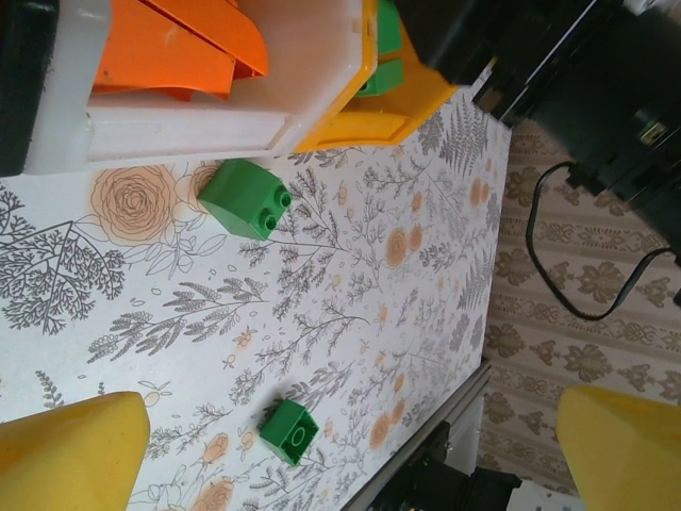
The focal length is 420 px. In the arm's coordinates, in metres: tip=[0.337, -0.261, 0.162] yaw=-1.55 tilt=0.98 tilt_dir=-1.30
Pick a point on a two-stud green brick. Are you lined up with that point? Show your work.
Two-stud green brick: pixel (245, 200)
Going straight down, the gripper lands at: (70, 293)
Offset right in the picture ~ 0.079 m
Offset up in the picture ~ 0.032 m
Picture right, in the arm's axes = (cos(yaw), sin(yaw)) = (cos(-1.55), sin(-1.55)) = (0.021, -1.000)
Picture up, in the arm's axes = (-sin(yaw), cos(yaw)) = (1.000, 0.021)
Move = offset right * picture right + offset up * picture up = 0.079 * (0.021, -1.000) + 0.032 * (1.000, 0.021) = (0.034, -0.078) m
New position = tip + move = (0.337, -0.261) + (0.034, -0.078) = (0.371, -0.339) m
Distance to move = sqrt(0.034**2 + (-0.078)**2) = 0.085 m
Lined up (within 0.02 m)? 0.085 >= 0.02, so no
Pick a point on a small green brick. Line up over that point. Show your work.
Small green brick: pixel (287, 429)
Going straight down, the gripper lands at: (70, 293)
Offset right in the picture ~ 0.106 m
Offset up in the picture ~ -0.125 m
Picture right, in the arm's axes = (cos(yaw), sin(yaw)) = (cos(-1.55), sin(-1.55)) = (0.021, -1.000)
Picture up, in the arm's axes = (-sin(yaw), cos(yaw)) = (1.000, 0.021)
Move = offset right * picture right + offset up * picture up = 0.106 * (0.021, -1.000) + (-0.125) * (1.000, 0.021) = (-0.123, -0.109) m
New position = tip + move = (0.337, -0.261) + (-0.123, -0.109) = (0.214, -0.370) m
Distance to move = sqrt((-0.123)**2 + (-0.109)**2) = 0.164 m
Lined up before moving (within 0.02 m)? 0.164 >= 0.02, so no
